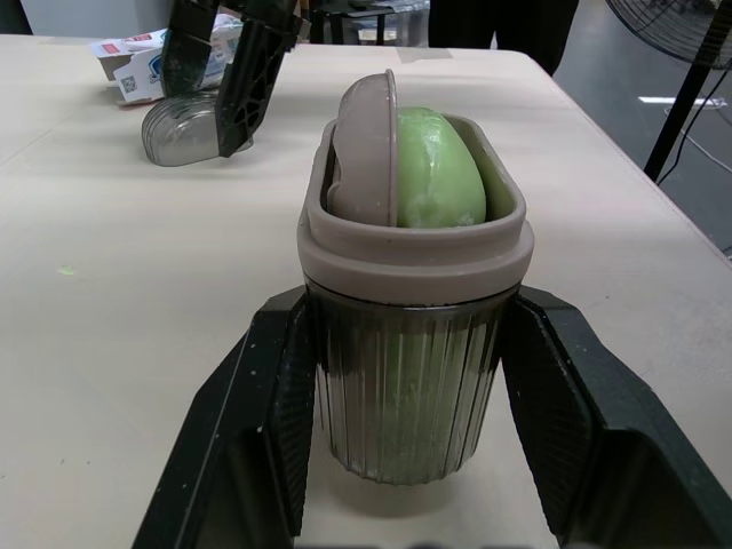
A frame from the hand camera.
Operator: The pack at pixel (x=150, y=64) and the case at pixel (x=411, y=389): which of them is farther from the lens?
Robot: the pack
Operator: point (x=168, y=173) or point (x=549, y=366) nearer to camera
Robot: point (x=549, y=366)
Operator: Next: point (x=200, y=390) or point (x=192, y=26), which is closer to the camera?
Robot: point (x=200, y=390)
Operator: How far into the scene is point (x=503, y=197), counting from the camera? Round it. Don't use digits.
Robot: nine centimetres
